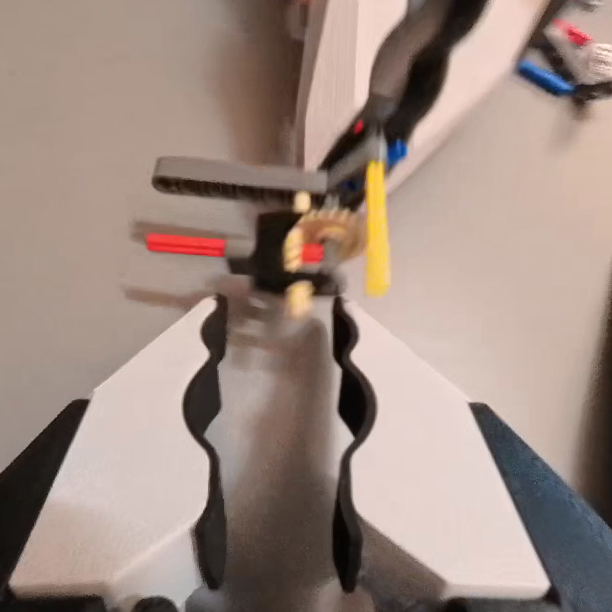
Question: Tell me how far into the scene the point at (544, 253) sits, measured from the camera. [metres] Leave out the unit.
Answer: 0.195

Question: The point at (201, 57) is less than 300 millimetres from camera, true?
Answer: Yes

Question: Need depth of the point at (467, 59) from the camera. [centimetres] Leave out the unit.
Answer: 15.2

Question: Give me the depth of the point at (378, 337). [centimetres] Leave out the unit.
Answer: 11.3

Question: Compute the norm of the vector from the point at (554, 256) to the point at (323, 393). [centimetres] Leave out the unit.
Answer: 10.8

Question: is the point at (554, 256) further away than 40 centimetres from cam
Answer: No

